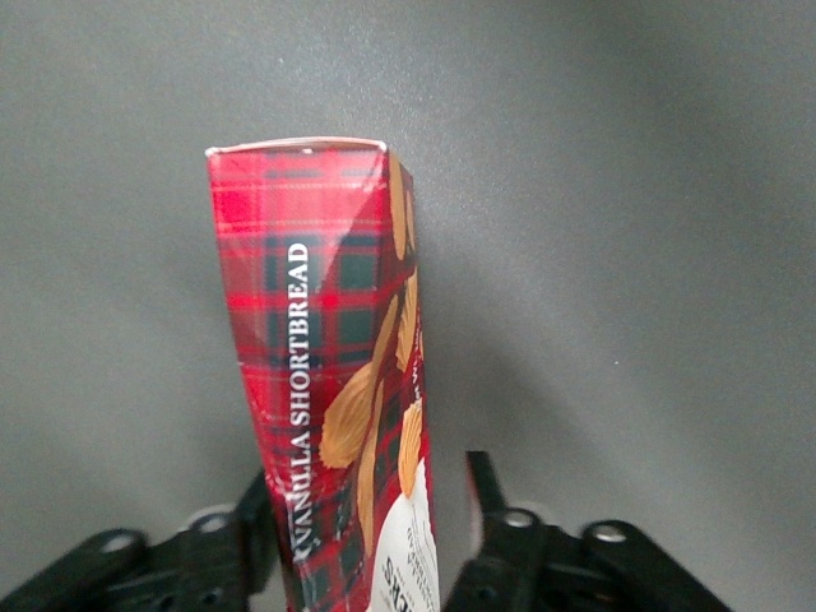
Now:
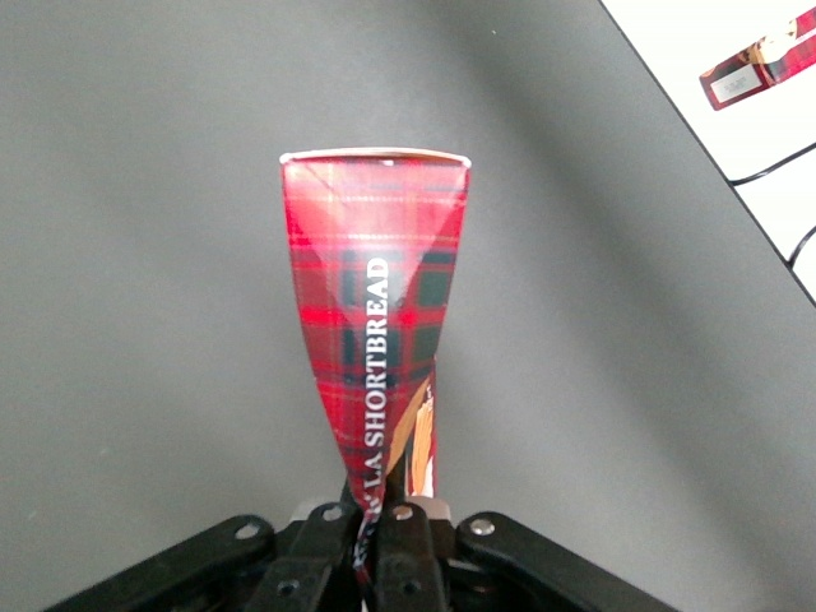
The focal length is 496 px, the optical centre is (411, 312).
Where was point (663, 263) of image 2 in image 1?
out of view
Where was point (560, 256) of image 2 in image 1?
[620, 230]
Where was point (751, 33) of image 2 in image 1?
out of view
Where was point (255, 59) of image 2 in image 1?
out of view
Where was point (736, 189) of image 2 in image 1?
out of view
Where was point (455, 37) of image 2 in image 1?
out of view
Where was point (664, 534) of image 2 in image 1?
out of view
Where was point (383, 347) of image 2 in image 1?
moved
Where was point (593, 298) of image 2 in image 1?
[698, 321]
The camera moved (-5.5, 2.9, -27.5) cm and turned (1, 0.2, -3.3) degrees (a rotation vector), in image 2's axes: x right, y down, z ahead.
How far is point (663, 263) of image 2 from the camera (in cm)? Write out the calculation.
Match in image 1: out of view, so can't triangulate
Depth: about 48.7 cm
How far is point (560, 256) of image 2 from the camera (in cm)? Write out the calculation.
Match in image 1: (620, 230)
Lens distortion: small
Corrected for the turn = (620, 230) rotated by (-1, -0.2, 3.3) degrees = (622, 251)
Parallax in x = 622 - 560 = 62 px
Pixels from centre = 622 - 411 = 211 px
Depth = (focal length * move right - pixels from centre * move ahead) / parallax = (496 * (-5.5) - 211 * (-27.5)) / 62 = (-2728 - (-5802.5)) / 62 = 3074.5 / 62 = 49.6 cm
